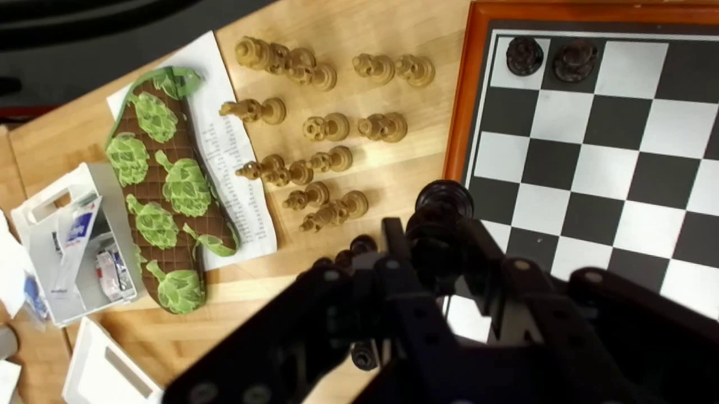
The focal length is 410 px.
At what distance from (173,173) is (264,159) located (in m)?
0.132

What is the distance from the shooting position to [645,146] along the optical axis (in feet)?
1.044

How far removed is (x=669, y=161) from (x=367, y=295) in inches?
12.19

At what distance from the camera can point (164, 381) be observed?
640 mm

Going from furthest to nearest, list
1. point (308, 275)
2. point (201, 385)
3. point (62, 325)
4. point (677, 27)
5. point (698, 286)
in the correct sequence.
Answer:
1. point (62, 325)
2. point (698, 286)
3. point (677, 27)
4. point (308, 275)
5. point (201, 385)

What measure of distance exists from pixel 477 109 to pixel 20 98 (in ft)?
9.063

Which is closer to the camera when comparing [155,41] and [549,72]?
[549,72]

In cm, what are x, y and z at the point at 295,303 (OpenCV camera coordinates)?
(-1.6, 2.6, 10.5)

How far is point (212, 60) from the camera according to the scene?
1.606 ft

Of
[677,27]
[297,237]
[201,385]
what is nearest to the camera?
[201,385]

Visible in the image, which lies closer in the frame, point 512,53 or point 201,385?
point 201,385

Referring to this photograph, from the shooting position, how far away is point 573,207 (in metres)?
0.346

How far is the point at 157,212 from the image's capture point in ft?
1.770

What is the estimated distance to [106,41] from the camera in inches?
74.98

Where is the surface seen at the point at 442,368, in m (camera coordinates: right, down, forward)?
(0.015, 0.031, 0.076)

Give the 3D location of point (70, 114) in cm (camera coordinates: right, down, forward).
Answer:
(-43.3, -13.2, 61.7)

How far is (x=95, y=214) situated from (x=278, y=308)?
55.3 cm

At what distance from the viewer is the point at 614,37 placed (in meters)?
0.313

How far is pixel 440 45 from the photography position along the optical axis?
15.11 inches

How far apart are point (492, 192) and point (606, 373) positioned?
306 mm

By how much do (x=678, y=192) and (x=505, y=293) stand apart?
27.8cm

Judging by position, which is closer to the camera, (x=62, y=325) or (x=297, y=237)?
(x=297, y=237)

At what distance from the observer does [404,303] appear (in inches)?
3.91
